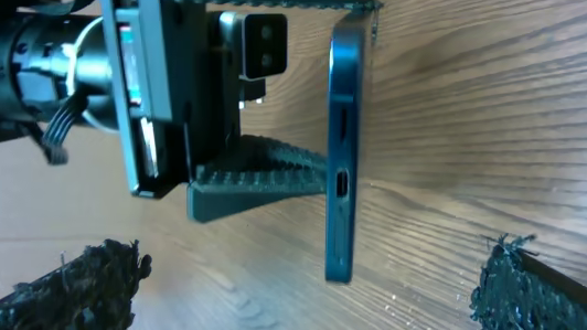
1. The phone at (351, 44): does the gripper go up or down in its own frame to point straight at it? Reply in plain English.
It's up.
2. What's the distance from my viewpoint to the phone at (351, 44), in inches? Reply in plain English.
I'd estimate 3.2 inches.
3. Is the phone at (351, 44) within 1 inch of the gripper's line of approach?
No.
